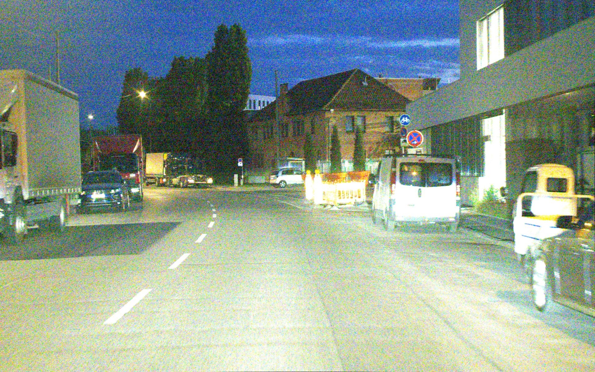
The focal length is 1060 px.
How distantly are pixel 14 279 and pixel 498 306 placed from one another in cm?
760

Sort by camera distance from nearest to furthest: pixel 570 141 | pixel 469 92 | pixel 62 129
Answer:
pixel 62 129 → pixel 570 141 → pixel 469 92

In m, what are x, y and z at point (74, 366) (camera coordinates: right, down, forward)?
(-1.77, 1.47, 8.51)

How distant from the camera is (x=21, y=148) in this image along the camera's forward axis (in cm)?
2364

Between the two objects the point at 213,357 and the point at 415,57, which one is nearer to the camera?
the point at 213,357

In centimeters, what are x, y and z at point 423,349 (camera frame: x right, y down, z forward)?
(113, 146, 937)

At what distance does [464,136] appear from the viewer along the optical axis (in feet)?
149

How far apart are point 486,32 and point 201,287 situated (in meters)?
27.2

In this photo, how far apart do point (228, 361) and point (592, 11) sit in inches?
805

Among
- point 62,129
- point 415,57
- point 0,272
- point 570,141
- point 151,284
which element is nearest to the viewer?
point 151,284

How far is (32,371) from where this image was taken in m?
8.27

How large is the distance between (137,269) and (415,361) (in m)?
9.36

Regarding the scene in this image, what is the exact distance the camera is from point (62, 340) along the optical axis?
987 centimetres

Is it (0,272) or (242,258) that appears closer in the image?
(0,272)

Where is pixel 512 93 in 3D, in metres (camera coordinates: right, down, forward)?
(7.20, -2.92, 35.22)

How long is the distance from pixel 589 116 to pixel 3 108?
16014 mm

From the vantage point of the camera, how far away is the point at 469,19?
4268 centimetres

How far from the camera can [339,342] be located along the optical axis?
32.3ft

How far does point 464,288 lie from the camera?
14535 millimetres

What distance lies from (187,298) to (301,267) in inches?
186

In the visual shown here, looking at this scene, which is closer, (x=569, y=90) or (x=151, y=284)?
(x=151, y=284)

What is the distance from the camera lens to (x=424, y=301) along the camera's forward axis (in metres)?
12.8

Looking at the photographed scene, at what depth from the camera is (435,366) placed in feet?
27.8
